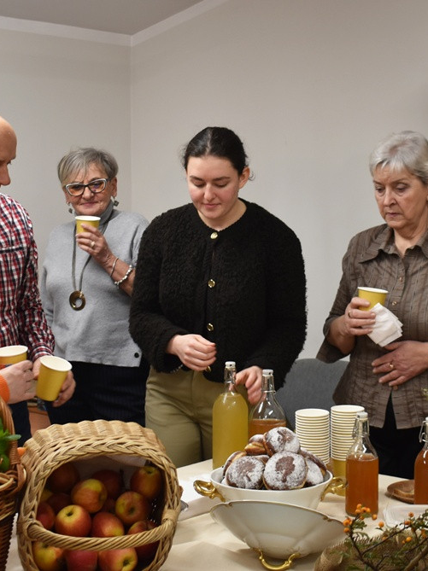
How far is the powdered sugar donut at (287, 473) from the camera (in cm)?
160.1
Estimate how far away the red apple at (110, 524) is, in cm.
144.6
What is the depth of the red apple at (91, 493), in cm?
148.8
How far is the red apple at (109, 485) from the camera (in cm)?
155.5
